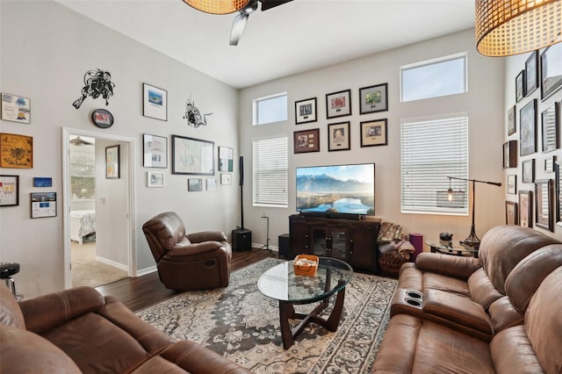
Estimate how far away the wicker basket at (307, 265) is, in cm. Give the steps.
Endpoints: (293, 264), (318, 264)
True size ≈ 24.9 cm
Size in the image = 318 − 293 = 25 px
Focal length ≈ 260 px
Distance = focal length × true size ÷ size in the image = 260 × 24.9 ÷ 25 = 259.0 cm
